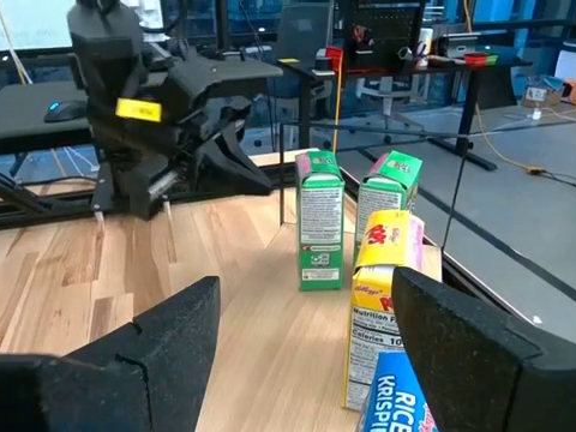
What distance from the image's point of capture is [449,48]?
9.102ft

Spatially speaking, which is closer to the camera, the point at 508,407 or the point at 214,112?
the point at 508,407

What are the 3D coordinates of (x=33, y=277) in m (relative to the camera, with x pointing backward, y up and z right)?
(-0.489, -0.081, -0.333)

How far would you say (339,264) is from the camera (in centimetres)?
37.5

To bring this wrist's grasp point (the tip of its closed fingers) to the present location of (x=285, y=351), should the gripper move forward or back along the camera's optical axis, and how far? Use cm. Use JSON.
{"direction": "forward", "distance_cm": 22.0}

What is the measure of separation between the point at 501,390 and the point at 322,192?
0.278 metres

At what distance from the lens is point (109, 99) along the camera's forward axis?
1.204ft

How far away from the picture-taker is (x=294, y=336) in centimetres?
34.4

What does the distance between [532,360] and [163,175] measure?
32.2cm

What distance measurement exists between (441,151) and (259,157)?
9.886ft

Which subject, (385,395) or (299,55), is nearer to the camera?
(385,395)

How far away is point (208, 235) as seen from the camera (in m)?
0.582

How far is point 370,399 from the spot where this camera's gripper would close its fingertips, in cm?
7.5

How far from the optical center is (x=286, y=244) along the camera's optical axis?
18.56 inches

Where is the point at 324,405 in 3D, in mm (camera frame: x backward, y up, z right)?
(-285, -138, 26)

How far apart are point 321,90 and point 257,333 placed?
3354mm

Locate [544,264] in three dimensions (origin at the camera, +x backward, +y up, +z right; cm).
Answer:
(-200.9, -24.5, 128.8)

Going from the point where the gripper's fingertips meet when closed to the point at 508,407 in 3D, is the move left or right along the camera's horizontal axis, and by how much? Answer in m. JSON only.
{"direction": "right", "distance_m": 0.029}

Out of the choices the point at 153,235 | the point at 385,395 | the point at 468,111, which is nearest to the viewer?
the point at 385,395

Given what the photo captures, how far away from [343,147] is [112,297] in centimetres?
323.0

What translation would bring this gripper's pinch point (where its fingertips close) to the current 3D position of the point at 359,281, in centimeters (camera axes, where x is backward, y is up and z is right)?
(-11.3, -1.8, 3.5)

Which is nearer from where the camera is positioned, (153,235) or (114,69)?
(114,69)

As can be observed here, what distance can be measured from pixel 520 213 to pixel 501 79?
276.9 centimetres

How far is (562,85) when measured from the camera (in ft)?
16.125

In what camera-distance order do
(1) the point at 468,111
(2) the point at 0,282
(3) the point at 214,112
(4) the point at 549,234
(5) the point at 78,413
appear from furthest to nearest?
(1) the point at 468,111, (4) the point at 549,234, (2) the point at 0,282, (3) the point at 214,112, (5) the point at 78,413

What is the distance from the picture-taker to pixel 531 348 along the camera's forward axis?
6.3cm

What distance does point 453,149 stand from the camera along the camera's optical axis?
11.447 ft
